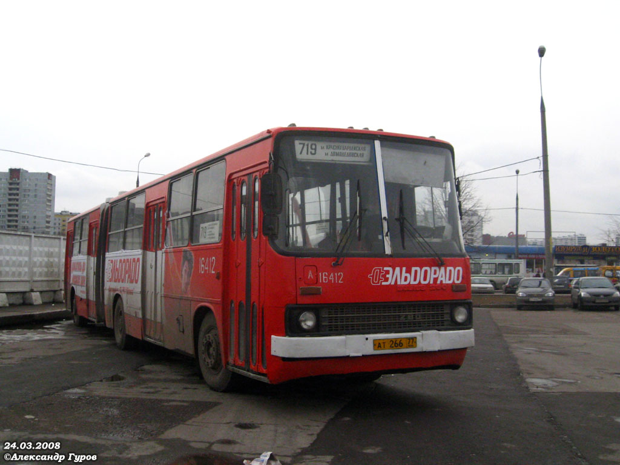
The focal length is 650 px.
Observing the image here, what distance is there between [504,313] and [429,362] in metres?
20.7

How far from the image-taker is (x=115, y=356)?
1184cm

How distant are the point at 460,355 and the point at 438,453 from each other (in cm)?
203

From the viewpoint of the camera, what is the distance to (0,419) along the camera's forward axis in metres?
6.61

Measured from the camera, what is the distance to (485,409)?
7316mm

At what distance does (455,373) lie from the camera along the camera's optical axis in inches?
403

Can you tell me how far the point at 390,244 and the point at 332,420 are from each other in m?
1.96

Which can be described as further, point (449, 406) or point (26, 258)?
point (26, 258)

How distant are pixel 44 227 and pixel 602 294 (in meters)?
44.2

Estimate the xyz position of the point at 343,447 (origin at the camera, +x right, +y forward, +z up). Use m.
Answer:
(0.29, 5.60, -1.86)

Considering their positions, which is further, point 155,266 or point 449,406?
point 155,266

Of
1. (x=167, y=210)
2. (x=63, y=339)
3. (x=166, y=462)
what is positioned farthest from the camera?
(x=63, y=339)

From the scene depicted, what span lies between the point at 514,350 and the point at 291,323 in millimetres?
8143

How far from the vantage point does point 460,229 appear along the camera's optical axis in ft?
25.0

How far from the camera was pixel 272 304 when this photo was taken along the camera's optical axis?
6.66 meters

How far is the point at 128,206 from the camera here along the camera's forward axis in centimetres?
1284

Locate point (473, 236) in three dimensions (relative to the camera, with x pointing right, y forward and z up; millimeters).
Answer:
(14454, 57438, -349)

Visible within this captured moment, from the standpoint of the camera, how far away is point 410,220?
23.7ft

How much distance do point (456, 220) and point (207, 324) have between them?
135 inches

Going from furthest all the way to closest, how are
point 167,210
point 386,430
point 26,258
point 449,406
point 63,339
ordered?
1. point 26,258
2. point 63,339
3. point 167,210
4. point 449,406
5. point 386,430

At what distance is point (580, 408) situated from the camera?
7453mm

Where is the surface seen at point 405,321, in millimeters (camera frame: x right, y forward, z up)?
(1035, 6992, -956)
